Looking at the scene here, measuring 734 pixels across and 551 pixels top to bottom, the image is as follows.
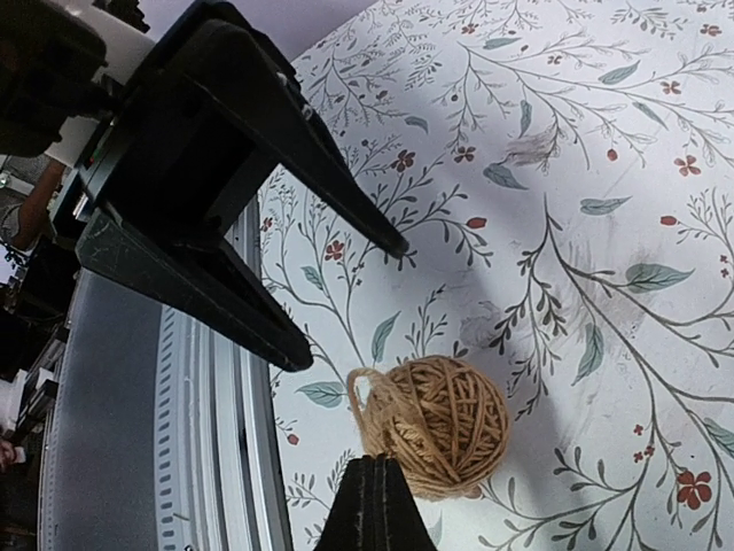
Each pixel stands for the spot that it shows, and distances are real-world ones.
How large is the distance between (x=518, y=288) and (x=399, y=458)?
0.098 metres

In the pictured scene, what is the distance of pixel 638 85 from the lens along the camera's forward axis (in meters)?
0.178

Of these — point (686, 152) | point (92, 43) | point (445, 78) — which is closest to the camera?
point (92, 43)

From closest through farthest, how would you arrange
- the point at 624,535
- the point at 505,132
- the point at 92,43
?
the point at 92,43 → the point at 624,535 → the point at 505,132

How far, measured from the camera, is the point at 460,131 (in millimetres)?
242

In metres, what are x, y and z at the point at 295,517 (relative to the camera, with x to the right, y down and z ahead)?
(-0.039, 0.129, 0.178)

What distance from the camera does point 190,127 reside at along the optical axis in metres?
0.107

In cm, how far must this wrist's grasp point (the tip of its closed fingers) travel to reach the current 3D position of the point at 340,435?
10.1

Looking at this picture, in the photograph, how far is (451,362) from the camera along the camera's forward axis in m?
0.129

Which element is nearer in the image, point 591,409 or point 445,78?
point 591,409

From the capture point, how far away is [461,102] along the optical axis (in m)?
0.256

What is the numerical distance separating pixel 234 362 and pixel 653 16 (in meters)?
0.399

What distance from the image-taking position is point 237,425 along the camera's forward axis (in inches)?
9.11

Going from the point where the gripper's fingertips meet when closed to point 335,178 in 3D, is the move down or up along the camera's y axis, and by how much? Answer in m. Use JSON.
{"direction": "up", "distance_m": 0.076}

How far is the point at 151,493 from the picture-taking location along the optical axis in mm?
246

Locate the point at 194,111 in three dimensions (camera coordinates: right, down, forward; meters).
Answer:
(-0.053, -0.049, 0.104)

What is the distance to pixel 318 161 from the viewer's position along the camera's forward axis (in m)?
0.096

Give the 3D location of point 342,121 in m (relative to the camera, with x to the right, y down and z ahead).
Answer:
(-0.024, -0.136, 0.331)

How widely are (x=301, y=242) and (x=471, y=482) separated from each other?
0.677 feet

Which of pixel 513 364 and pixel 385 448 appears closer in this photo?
pixel 385 448

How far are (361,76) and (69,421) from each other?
579mm

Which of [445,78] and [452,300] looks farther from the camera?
[445,78]

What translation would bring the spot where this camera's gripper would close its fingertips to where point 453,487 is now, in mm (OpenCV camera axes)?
(27, 18, 20)

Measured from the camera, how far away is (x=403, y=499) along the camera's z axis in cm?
7.1

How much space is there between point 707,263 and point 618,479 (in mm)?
97

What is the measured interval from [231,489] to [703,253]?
284mm

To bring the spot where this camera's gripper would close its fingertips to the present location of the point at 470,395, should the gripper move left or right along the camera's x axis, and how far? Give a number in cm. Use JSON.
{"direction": "right", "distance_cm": 3.2}
